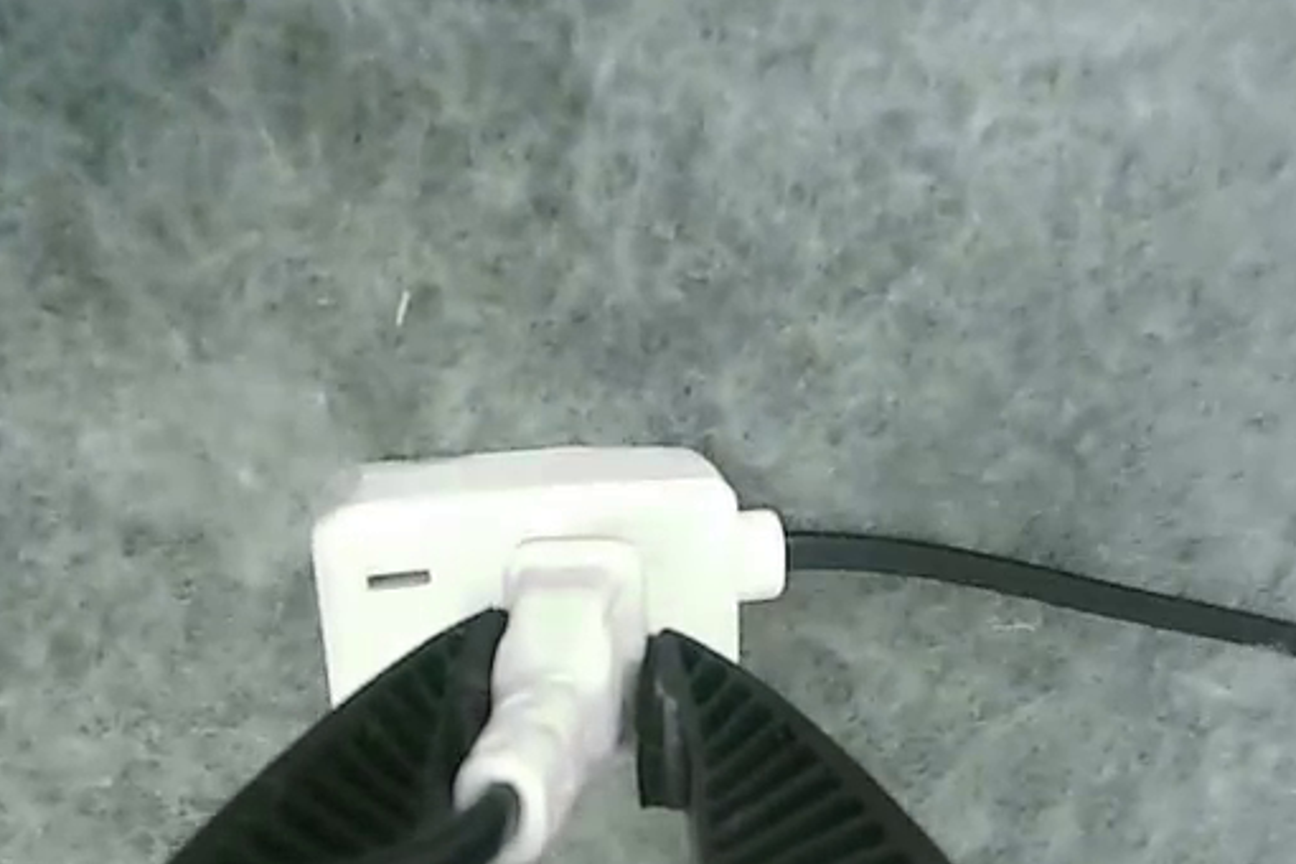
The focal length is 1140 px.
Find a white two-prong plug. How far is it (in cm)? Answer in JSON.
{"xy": [562, 684], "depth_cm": 10.8}
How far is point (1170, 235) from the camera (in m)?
0.143
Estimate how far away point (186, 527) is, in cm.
14.0
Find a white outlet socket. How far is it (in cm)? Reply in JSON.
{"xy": [519, 540], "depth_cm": 12.7}
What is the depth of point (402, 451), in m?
0.140
